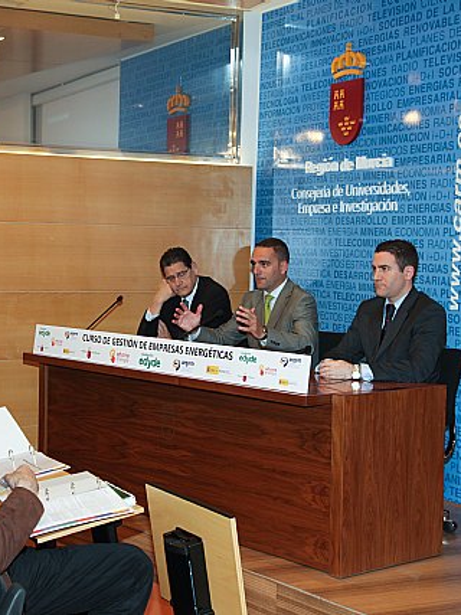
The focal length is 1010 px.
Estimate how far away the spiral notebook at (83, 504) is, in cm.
327.5
